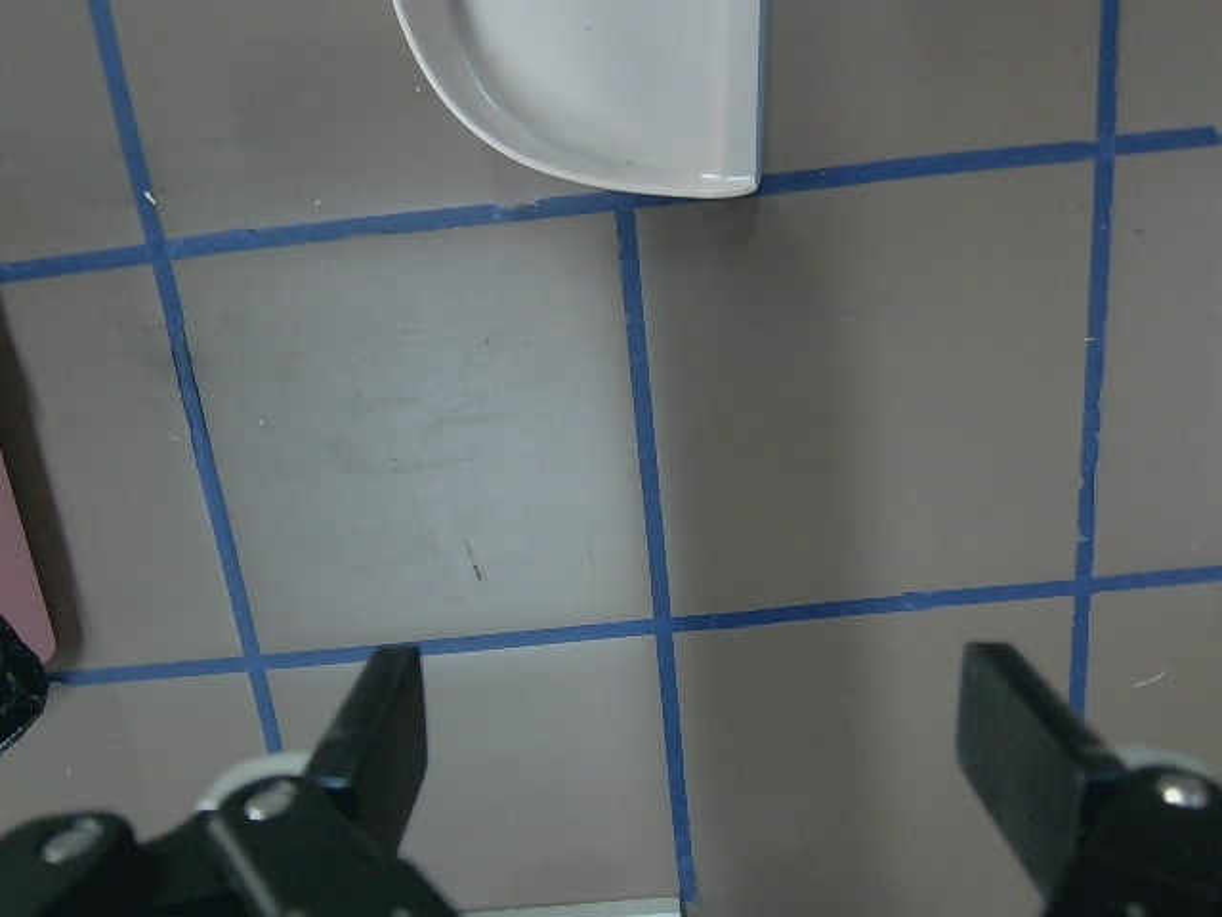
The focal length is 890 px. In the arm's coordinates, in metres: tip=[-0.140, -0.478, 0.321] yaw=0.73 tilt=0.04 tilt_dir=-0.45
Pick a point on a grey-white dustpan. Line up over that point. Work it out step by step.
Grey-white dustpan: pixel (592, 86)
Going straight down, the gripper lands at: (651, 380)
Gap right in the image ≈ -0.027 m
Gap up in the image ≈ 0.142 m
Image right, in the arm's axes = (cos(yaw), sin(yaw)) = (cos(0.73), sin(0.73)) = (0.745, 0.667)
Image up, in the arm's axes = (-sin(yaw), cos(yaw)) = (-0.667, 0.745)
Move = gap right * image right + gap up * image up = -0.027 * (0.745, 0.667) + 0.142 * (-0.667, 0.745) = (-0.115, 0.088) m
New position = tip + move = (-0.140, -0.478) + (-0.115, 0.088) = (-0.255, -0.390) m
Length of the move = sqrt((-0.115)^2 + 0.088^2) = 0.145 m
Already lined up (within 0.02 m)? 0.145 >= 0.02, so no
